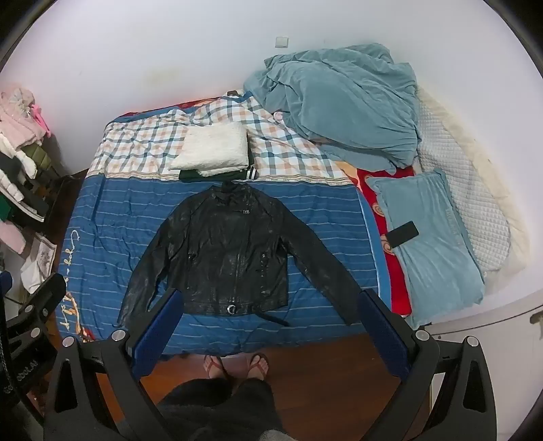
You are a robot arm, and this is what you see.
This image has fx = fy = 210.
- Straight-line distance, the surface at (228, 349) to the surface at (290, 204)? Tell me briefly.
- About 57.8 centimeters.
- Tell me the distance from the camera to the surface at (388, 161). Tell me briefly.
- Its depth is about 89.7 centimeters.
- Which is the closer of the two, the surface at (425, 134) or the surface at (138, 302)? Tell me briefly.
- The surface at (138, 302) sits closer.
- What's the spatial distance between the surface at (138, 302) and the surface at (321, 366)? Tell me briefly.
- Looks like 93.5 centimeters.
- Work out how far the surface at (290, 204) is from the camera's viewpoint. Tell me briefly.
- Depth: 81.3 centimeters.
